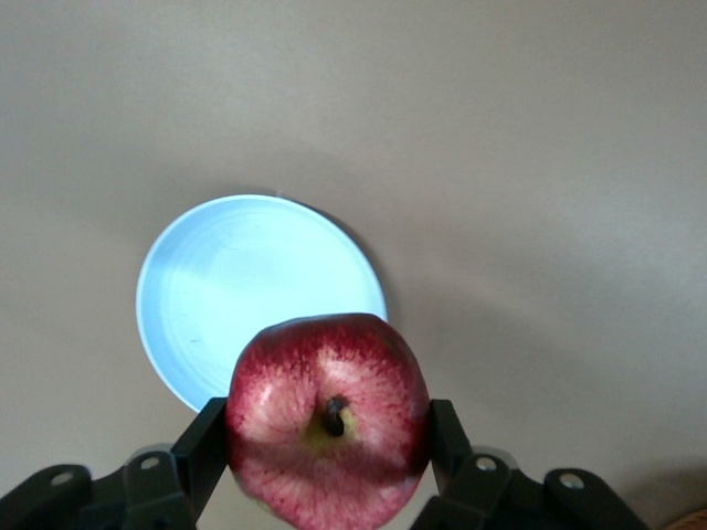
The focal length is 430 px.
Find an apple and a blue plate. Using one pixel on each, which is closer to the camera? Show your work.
Apple: at (327, 403), depth ≈ 13.6 cm
Blue plate: at (246, 264), depth ≈ 34.4 cm
Depths: 13.6 < 34.4
Answer: apple
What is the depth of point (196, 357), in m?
0.36
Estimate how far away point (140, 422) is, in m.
0.40
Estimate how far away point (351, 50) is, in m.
0.30
